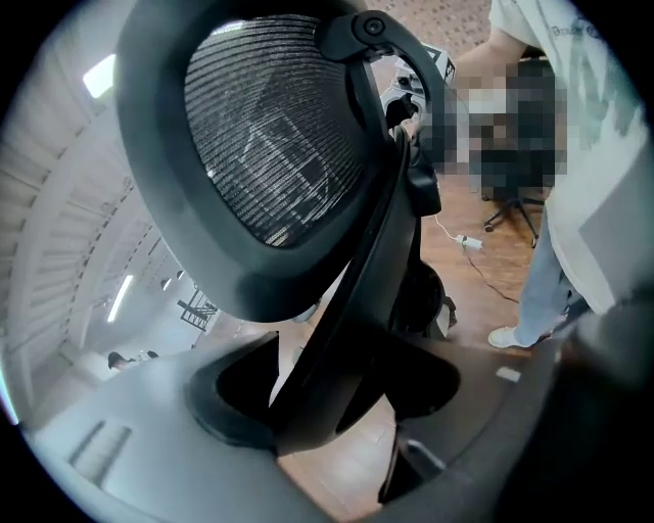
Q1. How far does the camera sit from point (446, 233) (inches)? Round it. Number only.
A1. 45

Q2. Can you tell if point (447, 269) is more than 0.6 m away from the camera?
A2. yes

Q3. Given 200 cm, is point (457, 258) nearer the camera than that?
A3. yes

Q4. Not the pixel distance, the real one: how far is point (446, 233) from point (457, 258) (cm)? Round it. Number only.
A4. 29

